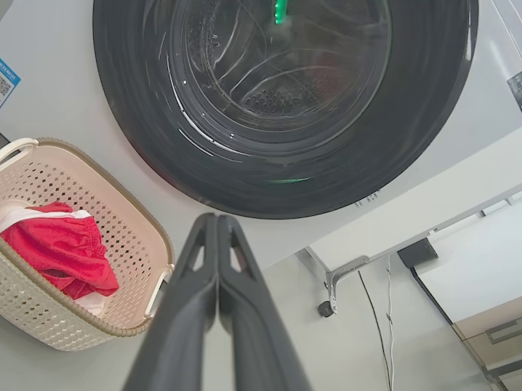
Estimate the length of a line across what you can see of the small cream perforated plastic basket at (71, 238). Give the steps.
Real size ≈ 24.0 cm
Endpoints: (9, 321), (115, 180)
Apparent size = √((115 − 9)² + (321 − 180)²) = 176 px
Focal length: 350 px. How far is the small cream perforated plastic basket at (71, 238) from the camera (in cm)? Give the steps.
Depth = focal length × real size ÷ apparent size = 350 × 24.0 ÷ 176 = 47.7 cm
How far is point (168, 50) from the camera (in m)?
0.472
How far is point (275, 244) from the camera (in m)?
0.572
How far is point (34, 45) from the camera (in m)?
0.501
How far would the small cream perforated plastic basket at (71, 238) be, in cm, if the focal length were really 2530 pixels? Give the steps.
Depth = focal length × real size ÷ apparent size = 2530 × 24.0 ÷ 176 = 345.0 cm
